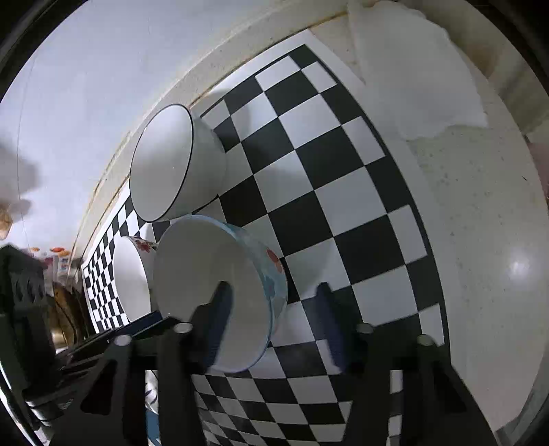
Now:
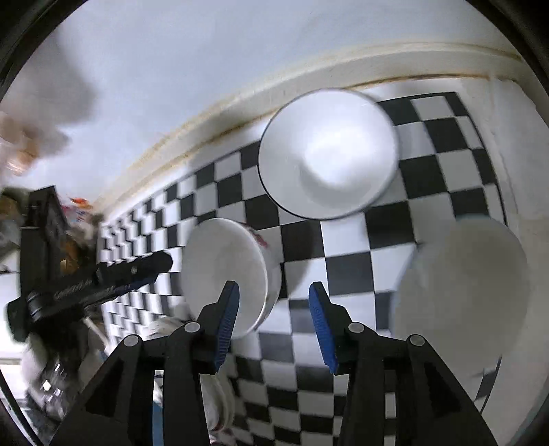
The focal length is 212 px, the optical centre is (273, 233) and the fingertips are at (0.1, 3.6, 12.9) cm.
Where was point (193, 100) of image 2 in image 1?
[100, 150]
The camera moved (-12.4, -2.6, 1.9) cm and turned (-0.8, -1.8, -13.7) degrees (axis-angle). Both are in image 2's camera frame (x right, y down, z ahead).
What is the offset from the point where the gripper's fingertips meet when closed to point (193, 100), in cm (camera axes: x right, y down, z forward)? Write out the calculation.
Same point in image 1: (100, 150)
Lens distortion: too large to triangulate
Depth ≈ 22.3 cm
Right of the camera ≈ -10.5 cm
Down from the camera ≈ -17.5 cm
From the fingertips = (right, down, depth) - fingertips = (-10.5, -17.5, 22.3) - (0.1, 3.6, 12.9) = (-10.6, -21.1, 9.4) cm
Is that point where the fingertips would close? no
